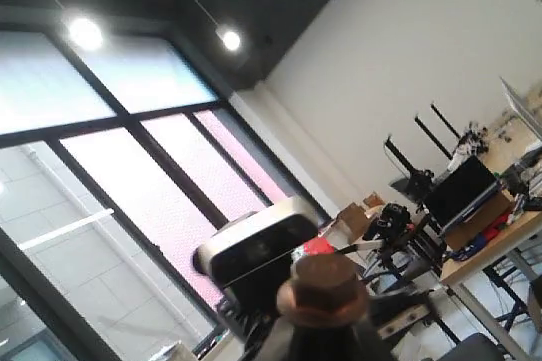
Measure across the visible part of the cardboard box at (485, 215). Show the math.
Real span ≈ 29.1 cm
Opposite edges: (448, 245), (508, 198)
Span in pixels = √((508 - 448)² + (245 - 198)²) = 76 px
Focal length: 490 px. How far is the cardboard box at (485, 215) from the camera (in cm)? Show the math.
Distance from the camera = focal length · real span / span in pixels = 490 · 29.1 / 76 = 187.6 cm
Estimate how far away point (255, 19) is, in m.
4.755
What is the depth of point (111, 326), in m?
2.732
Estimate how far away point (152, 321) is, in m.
2.952
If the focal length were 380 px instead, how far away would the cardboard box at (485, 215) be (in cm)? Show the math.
Distance from the camera = focal length · real span / span in pixels = 380 · 29.1 / 76 = 145.5 cm
